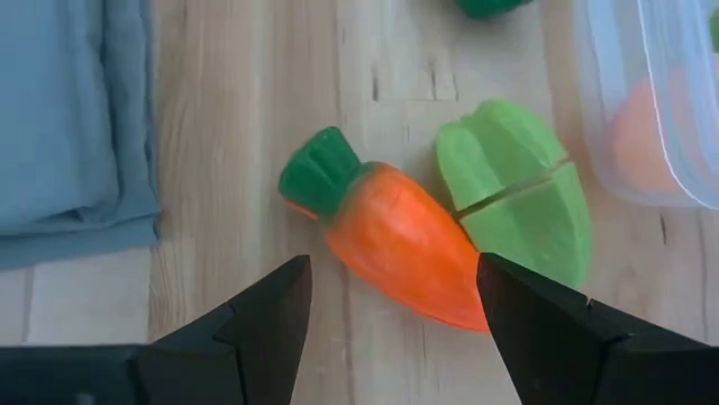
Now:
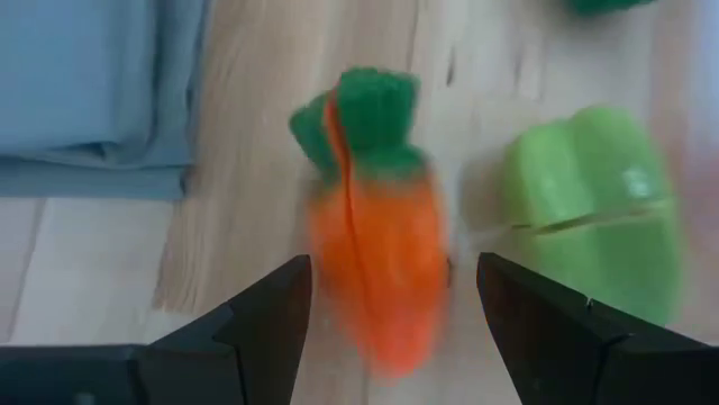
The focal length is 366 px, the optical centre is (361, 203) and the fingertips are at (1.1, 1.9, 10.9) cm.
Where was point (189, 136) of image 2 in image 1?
[153, 186]
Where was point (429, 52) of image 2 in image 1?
[353, 76]
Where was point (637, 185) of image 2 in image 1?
[539, 158]
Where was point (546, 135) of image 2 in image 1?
[456, 132]
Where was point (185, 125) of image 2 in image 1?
[148, 177]
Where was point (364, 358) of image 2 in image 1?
[347, 355]
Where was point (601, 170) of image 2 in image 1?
[503, 152]
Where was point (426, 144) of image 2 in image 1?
[368, 156]
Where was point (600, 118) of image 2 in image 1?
[496, 110]
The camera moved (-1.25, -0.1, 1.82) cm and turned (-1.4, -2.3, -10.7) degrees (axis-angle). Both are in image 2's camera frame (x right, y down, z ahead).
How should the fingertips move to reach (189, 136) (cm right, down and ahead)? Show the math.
Match in image 1: (153, 186)
Lens distortion: small
Without the rotation = (153, 186) rotated by (1.4, 2.3, 10.7) degrees = (179, 141)
Parallax in x = 179 - 189 = -10 px
Pixels from centre = 179 - 361 = -182 px
Depth = (focal length * move right - pixels from centre * move ahead) / parallax = (366 * (-1.25) - (-182) * 1.82) / (-10) = (-457.5 - (-331.24)) / (-10) = -126.26 / (-10) = 12.6 cm
Right of the camera = (x - centre x) * depth / focal length = (189 - 361) * 12.6 / 366 = -5.9 cm
Down from the camera = (y - centre y) * depth / focal length = (136 - 203) * 12.6 / 366 = -2.3 cm
From the fingertips = (right, down, depth) - fingertips = (-5.9, -2.3, 12.6) - (1.1, 1.9, 10.9) = (-7.0, -4.2, 1.7) cm
Between the fingers? no
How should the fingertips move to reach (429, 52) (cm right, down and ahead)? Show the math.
Match in image 1: (353, 76)
Lens distortion: small
Without the rotation = (353, 76) rotated by (1.4, 2.3, 10.7) degrees = (392, 68)
Parallax in x = 392 - 429 = -37 px
Pixels from centre = 392 - 361 = 31 px
Depth = (focal length * move right - pixels from centre * move ahead) / parallax = (366 * (-1.25) - 31 * 1.82) / (-37) = (-457.5 - 56.42) / (-37) = -513.92 / (-37) = 13.9 cm
Right of the camera = (x - centre x) * depth / focal length = (429 - 361) * 13.9 / 366 = 2.6 cm
Down from the camera = (y - centre y) * depth / focal length = (52 - 203) * 13.9 / 366 = -5.7 cm
From the fingertips = (right, down, depth) - fingertips = (2.6, -5.7, 13.9) - (1.1, 1.9, 10.9) = (1.5, -7.6, 3.0) cm
Between the fingers? no
